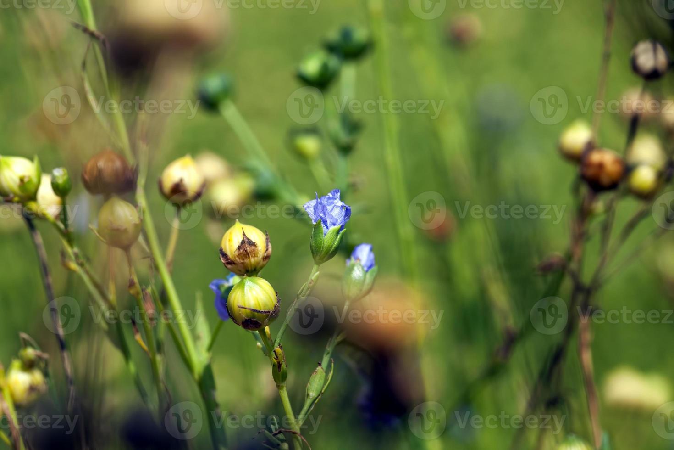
> the depth at the cracked seed pod at pixel (245, 250)?
A: 13 cm
B: 37 cm
C: 26 cm
D: 18 cm
A
> What's your best estimate of how long the small blue flower bud at pixel (327, 225) is? Round it.
1 cm
